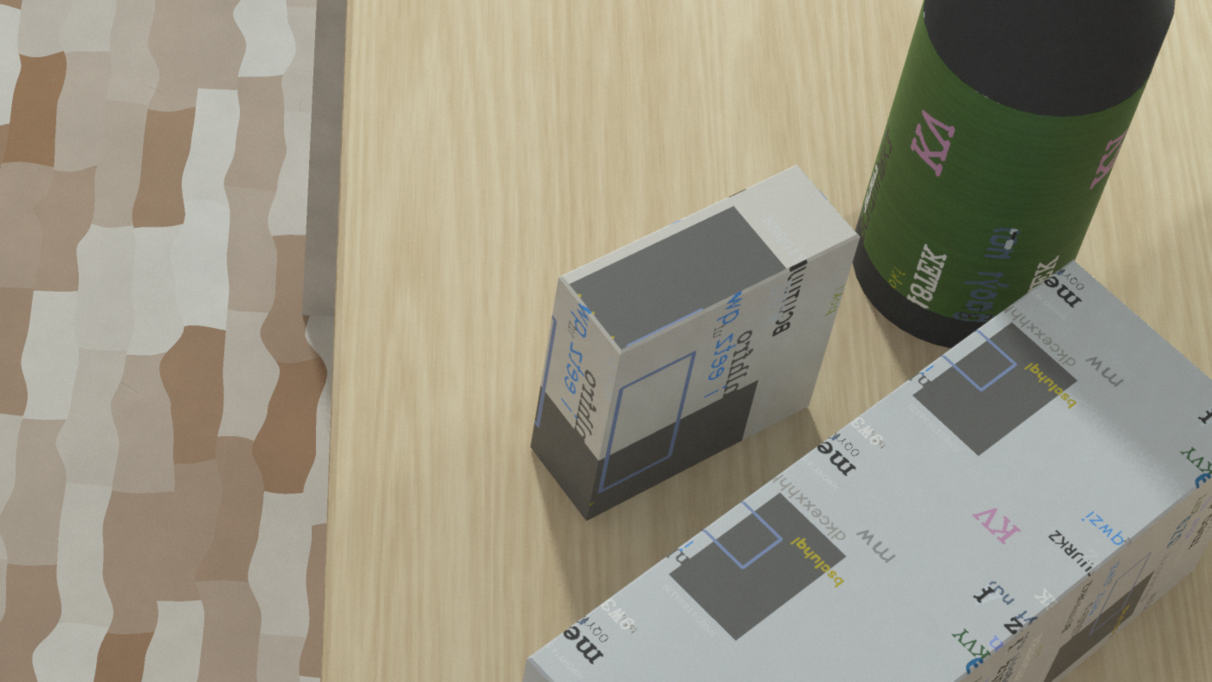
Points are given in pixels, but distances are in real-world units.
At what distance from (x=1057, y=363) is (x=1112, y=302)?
0.03 m

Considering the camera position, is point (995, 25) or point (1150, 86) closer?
point (995, 25)

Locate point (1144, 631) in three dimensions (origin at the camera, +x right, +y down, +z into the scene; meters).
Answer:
(0.156, 0.084, 0.825)

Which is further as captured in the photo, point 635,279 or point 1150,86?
point 1150,86

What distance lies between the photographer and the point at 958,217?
2.721 ft

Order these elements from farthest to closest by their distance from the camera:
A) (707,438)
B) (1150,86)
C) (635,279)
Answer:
(1150,86) → (707,438) → (635,279)

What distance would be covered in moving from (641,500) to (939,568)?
12.0 cm

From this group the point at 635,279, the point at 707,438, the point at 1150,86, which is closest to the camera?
the point at 635,279

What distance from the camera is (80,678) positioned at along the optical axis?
1.56 meters

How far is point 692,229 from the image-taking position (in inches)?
30.87

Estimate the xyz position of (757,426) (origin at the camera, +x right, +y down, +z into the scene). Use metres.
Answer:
(0.045, 0.025, 0.846)

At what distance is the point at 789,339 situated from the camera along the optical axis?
2.668 ft

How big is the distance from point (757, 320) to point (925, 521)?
80 millimetres

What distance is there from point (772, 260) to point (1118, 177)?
191mm

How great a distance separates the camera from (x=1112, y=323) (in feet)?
2.60

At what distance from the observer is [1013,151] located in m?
0.80

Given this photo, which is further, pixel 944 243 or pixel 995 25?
pixel 944 243

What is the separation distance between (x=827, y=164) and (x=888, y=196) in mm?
67

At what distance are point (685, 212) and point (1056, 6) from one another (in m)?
0.17

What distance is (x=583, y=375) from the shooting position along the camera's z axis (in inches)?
30.84

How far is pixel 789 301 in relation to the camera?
2.606ft

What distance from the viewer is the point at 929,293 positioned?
33.86 inches

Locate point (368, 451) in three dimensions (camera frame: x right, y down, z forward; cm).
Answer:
(-6.9, 3.2, 83.1)
